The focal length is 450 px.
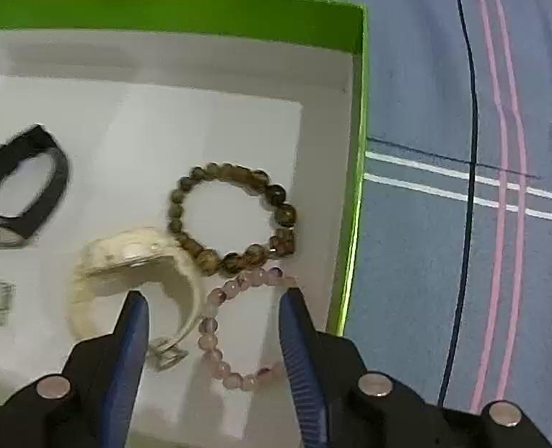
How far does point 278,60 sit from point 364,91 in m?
0.08

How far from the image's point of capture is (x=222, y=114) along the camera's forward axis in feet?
0.83

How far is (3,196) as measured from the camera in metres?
0.24

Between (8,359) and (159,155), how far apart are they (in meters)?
0.15

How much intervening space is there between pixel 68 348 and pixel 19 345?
0.101 ft

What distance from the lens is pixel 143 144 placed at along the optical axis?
0.810 ft

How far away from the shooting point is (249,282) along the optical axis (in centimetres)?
22.1

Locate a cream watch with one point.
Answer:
[138,280]

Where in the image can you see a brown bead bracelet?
[231, 218]

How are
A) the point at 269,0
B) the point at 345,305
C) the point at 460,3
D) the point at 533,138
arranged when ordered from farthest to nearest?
1. the point at 460,3
2. the point at 533,138
3. the point at 269,0
4. the point at 345,305

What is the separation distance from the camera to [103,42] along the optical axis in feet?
0.78

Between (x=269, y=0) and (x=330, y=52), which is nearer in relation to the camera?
(x=269, y=0)

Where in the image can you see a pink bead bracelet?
(235, 334)

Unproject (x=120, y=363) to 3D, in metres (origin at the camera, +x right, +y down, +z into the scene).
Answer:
(-0.032, 0.030, 0.088)

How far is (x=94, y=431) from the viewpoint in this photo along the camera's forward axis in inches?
2.73

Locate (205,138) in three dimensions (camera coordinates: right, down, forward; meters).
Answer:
(-0.040, -0.048, 0.248)

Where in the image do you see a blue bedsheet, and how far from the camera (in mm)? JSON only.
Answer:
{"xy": [549, 81], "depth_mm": 267}

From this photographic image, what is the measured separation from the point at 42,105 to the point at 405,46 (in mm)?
245

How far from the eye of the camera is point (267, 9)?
20.1 centimetres

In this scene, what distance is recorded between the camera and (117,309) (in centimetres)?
21.8

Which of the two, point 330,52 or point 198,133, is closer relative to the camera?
point 330,52

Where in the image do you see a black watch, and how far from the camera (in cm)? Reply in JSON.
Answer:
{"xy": [22, 190], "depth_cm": 23.7}
